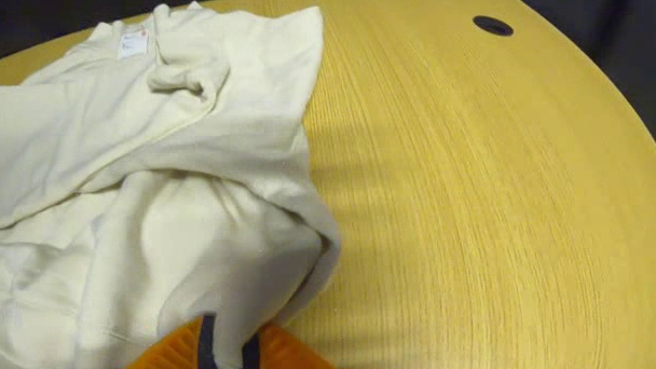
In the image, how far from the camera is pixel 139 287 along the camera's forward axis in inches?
6.35

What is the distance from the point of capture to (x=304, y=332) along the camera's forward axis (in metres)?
0.18

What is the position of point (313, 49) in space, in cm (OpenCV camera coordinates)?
(-0.7, -14.3, 30.5)

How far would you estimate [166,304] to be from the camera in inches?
6.10

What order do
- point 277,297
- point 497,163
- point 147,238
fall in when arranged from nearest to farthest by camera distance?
point 277,297
point 147,238
point 497,163

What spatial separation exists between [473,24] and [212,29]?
0.33 meters

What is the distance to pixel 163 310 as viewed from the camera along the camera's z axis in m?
0.15

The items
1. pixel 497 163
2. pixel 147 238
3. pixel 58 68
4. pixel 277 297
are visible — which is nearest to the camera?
pixel 277 297

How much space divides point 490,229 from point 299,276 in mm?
140

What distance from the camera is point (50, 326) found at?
136 millimetres

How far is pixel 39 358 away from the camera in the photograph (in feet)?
0.40

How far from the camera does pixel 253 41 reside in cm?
31.4

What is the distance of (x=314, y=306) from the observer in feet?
0.62

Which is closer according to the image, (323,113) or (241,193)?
(241,193)

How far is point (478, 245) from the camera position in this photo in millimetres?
214

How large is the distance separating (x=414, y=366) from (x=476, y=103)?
24.6 centimetres

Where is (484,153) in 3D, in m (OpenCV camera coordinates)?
(0.130, -0.025, 0.260)

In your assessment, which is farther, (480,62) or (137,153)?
(480,62)

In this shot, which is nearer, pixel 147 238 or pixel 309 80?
pixel 147 238

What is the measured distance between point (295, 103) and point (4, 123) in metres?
0.29

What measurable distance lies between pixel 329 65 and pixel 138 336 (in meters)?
0.30

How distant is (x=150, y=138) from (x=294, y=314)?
0.557 feet

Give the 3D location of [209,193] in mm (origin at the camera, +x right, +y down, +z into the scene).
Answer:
(-71, 7, 200)
